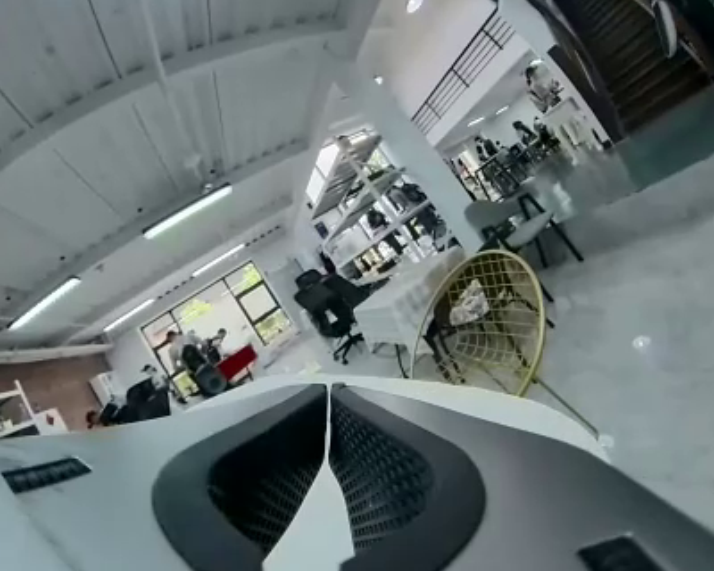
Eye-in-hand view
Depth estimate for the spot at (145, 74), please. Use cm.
107.1 centimeters.

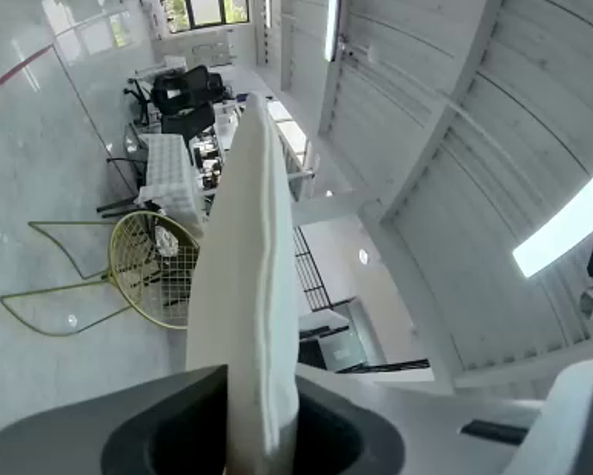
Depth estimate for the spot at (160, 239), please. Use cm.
120.9 centimeters.

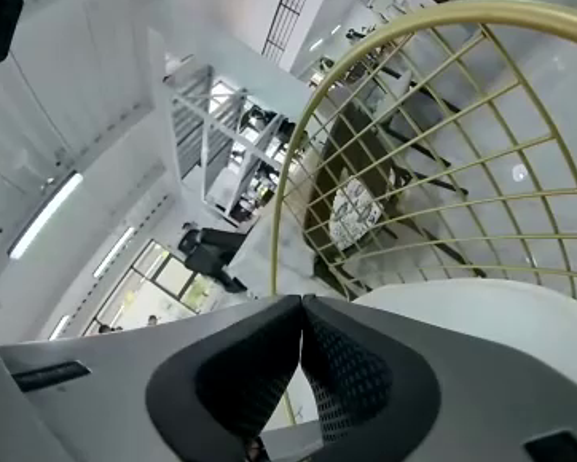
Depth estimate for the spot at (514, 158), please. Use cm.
64.2 centimeters.

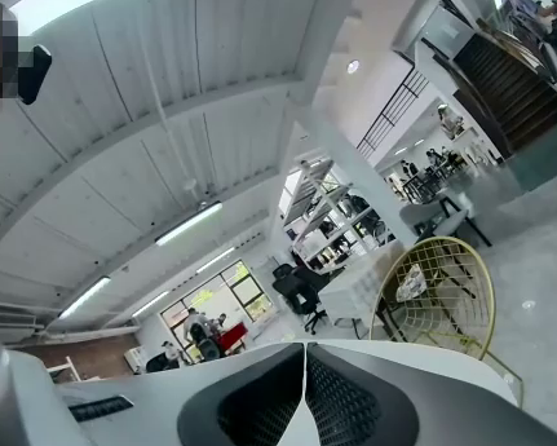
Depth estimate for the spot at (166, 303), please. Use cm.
442.9 centimeters.

